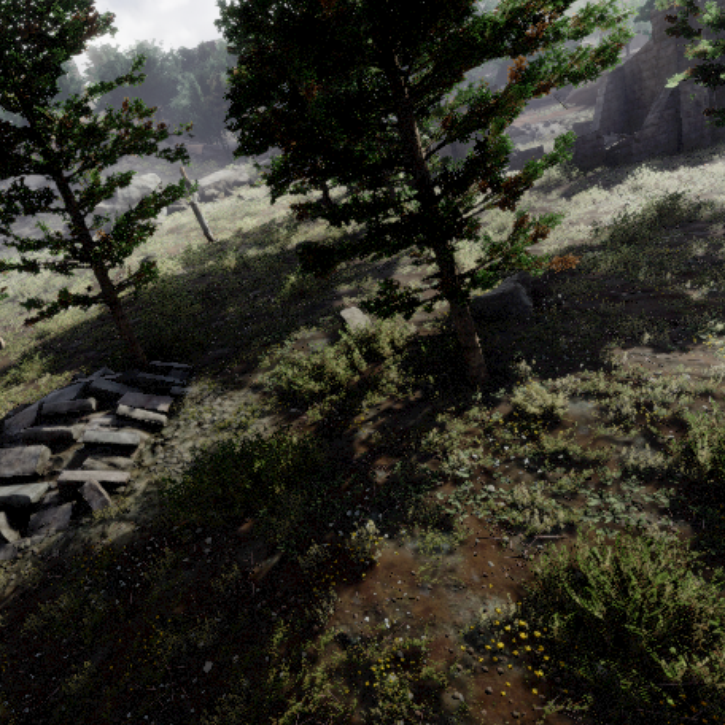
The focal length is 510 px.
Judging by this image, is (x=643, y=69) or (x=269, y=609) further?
(x=643, y=69)

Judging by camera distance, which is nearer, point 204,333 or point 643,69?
point 204,333

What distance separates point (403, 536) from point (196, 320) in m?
12.4

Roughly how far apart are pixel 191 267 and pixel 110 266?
41.1 ft

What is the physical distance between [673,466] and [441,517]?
3006mm

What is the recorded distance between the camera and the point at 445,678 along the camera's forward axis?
474cm

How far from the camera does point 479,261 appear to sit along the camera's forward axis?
929 centimetres

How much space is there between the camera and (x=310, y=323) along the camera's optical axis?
44.9 feet

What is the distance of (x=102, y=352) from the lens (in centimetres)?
1657

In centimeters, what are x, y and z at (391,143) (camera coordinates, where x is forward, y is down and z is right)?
(1465, -614, 76)

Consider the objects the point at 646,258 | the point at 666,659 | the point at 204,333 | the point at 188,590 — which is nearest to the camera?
the point at 666,659

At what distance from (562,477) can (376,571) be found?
2.86 m

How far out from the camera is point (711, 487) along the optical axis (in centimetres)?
651

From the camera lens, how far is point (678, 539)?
5954 mm

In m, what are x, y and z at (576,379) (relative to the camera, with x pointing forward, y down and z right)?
(8.82, 0.29, 3.51)

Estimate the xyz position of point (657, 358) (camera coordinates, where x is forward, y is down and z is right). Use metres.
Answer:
(9.04, -0.05, 4.89)

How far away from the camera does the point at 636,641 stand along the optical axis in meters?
4.76

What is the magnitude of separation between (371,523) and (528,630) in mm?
2154

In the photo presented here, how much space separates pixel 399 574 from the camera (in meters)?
6.02

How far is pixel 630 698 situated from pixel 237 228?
97.2 ft

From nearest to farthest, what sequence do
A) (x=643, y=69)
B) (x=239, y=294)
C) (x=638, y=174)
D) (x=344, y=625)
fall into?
(x=344, y=625) → (x=239, y=294) → (x=638, y=174) → (x=643, y=69)

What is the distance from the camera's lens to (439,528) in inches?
258

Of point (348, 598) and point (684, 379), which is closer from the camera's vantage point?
point (348, 598)
